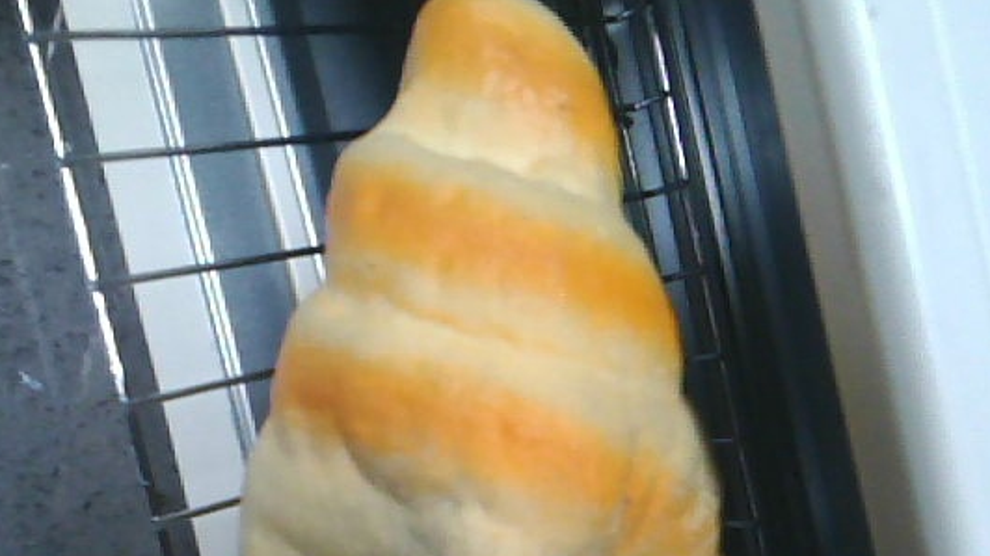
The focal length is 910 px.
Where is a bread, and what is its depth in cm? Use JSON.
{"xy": [484, 372], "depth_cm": 11.3}
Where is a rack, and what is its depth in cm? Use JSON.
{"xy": [179, 337], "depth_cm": 21.9}
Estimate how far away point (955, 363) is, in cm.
10.8
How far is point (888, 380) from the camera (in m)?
0.104
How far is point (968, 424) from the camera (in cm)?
10.9
